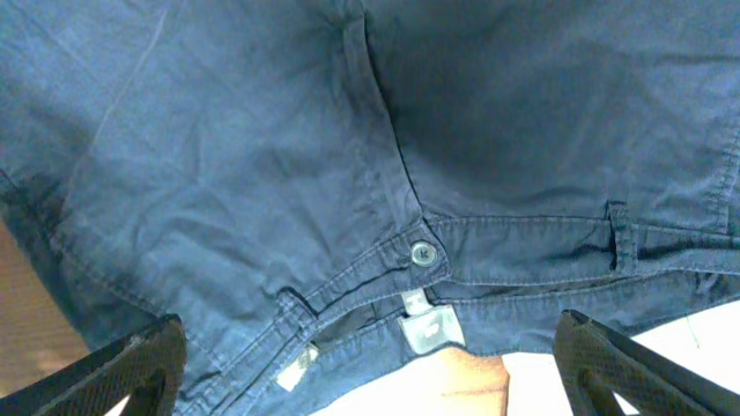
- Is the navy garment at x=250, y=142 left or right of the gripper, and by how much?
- Left 7.6 cm
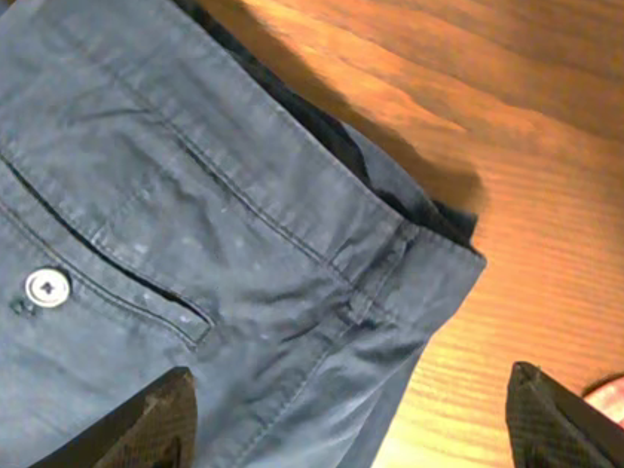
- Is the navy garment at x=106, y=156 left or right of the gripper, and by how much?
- Left 11.3 cm
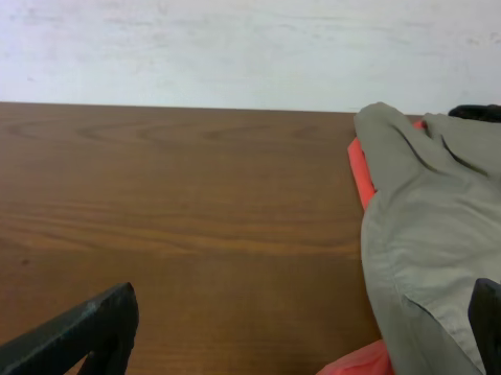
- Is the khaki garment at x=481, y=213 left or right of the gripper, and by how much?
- Right 17.8 cm
